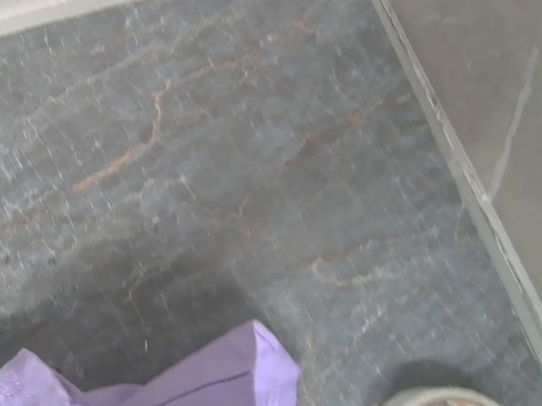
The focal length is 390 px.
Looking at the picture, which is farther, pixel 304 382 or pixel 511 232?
pixel 511 232

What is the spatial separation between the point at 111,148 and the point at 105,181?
0.094ft

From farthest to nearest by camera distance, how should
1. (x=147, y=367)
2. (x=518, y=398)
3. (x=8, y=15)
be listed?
(x=8, y=15) > (x=518, y=398) > (x=147, y=367)

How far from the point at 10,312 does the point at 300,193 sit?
0.243 metres

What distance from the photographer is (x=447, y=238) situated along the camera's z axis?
34.3cm

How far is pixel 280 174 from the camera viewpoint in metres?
0.335

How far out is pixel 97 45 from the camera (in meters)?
0.347

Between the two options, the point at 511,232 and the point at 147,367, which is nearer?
the point at 147,367

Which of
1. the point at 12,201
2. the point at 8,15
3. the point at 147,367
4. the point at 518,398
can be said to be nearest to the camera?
the point at 147,367

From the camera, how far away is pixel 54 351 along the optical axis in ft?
0.797

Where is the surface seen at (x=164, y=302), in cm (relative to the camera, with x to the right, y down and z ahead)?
(-7.9, 6.9, 27.5)

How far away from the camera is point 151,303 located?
27.3 centimetres

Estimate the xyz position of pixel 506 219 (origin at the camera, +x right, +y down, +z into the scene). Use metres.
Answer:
(0.186, 0.018, 0.406)

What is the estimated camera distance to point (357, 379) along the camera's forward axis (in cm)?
28.8

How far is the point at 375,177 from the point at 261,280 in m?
0.121

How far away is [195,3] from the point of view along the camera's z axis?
0.383 metres

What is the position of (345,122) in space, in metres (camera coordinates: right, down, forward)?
(0.053, -0.059, 0.364)

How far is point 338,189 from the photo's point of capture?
1.115 ft

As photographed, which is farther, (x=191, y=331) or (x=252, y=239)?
(x=252, y=239)

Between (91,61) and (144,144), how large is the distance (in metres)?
0.095

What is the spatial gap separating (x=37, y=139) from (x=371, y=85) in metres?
0.287

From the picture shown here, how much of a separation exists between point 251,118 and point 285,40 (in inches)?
3.19

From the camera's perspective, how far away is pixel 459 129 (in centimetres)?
43.3
